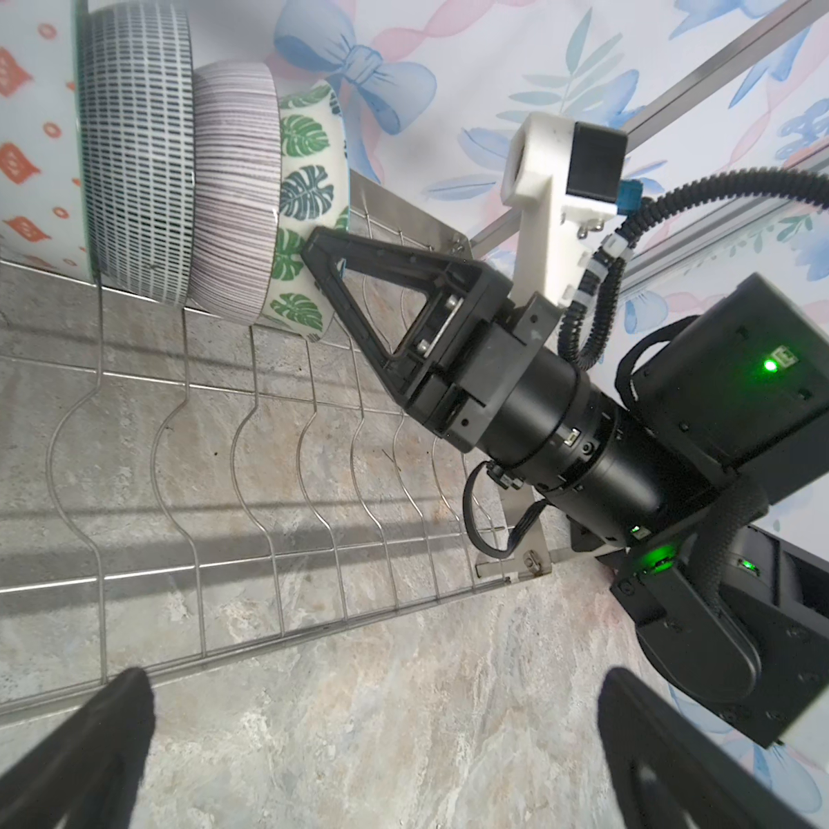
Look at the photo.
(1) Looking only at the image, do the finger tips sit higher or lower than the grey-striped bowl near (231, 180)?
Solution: Lower.
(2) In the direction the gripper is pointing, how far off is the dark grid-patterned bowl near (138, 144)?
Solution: 0.127 m.
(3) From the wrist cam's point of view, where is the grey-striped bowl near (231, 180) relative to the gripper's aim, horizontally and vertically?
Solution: 0.058 m left, 0.086 m up.
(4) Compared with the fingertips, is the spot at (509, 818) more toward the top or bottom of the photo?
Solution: Bottom.
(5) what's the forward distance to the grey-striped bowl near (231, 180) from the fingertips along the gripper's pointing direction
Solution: 0.148 m.
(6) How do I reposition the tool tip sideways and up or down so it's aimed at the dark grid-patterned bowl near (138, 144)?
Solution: 0.083 m left, 0.097 m up.
